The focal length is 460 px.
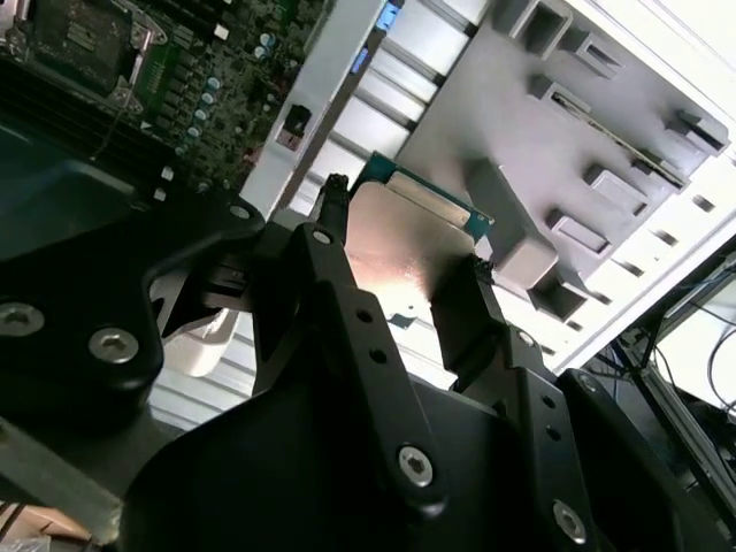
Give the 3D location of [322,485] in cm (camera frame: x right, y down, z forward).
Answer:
(-0.6, 2.9, 6.2)

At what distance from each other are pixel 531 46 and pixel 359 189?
24.4 centimetres

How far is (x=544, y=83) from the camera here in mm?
328

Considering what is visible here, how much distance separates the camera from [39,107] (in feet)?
1.11

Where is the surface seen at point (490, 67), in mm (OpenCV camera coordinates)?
(92, -152, 335)

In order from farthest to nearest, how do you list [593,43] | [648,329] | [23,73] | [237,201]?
[648,329]
[23,73]
[593,43]
[237,201]

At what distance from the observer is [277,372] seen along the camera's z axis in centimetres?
9.5

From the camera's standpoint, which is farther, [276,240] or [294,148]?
[294,148]

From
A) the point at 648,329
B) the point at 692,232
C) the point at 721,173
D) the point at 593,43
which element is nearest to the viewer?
the point at 593,43

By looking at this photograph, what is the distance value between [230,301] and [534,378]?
0.07 metres

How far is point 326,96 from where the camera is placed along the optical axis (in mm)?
191

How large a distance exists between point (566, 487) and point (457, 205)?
88mm

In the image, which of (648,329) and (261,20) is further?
(648,329)

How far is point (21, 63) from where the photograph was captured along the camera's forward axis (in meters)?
0.32

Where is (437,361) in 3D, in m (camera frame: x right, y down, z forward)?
(0.078, 0.096, 0.499)

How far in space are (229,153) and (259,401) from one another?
0.32 metres

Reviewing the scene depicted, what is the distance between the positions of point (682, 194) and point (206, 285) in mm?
430

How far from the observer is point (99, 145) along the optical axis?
354mm

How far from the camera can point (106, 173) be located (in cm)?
36.7

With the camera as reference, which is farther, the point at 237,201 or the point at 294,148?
the point at 294,148

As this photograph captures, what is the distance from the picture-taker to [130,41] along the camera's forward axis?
1.033 ft

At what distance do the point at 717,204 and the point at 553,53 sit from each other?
20.9cm

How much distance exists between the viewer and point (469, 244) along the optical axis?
0.477 feet
